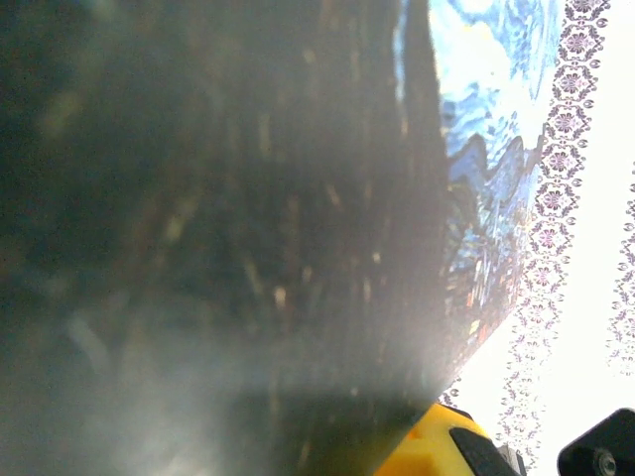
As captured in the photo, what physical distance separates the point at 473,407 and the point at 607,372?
207mm

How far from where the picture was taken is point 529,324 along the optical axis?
2.012 feet

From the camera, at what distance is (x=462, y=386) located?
0.634 metres

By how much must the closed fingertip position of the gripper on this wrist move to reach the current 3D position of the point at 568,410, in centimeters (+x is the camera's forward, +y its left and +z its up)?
(51.3, -40.3, -23.1)

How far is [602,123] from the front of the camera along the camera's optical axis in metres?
0.587

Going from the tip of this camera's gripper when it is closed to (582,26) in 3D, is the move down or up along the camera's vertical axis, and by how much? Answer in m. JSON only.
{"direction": "up", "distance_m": 0.362}

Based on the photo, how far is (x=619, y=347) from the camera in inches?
23.22

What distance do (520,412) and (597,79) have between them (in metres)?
0.530

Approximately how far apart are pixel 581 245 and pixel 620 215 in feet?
0.227

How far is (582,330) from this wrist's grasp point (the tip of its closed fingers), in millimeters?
666

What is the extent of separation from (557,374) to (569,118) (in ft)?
1.310

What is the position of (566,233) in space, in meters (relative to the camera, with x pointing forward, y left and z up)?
(0.600, -0.396, 0.012)

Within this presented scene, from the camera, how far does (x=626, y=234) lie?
0.584 metres

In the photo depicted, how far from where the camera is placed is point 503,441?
2.054ft

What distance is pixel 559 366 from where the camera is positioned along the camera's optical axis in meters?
0.607

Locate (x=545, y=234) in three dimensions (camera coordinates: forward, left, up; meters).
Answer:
(0.606, -0.367, 0.011)

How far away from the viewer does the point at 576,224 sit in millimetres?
597

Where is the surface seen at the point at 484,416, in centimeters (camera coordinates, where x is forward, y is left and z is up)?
(62.9, -28.3, -28.4)

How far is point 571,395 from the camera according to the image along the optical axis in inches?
23.79

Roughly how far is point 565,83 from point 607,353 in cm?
42.1

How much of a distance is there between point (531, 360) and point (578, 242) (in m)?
0.199
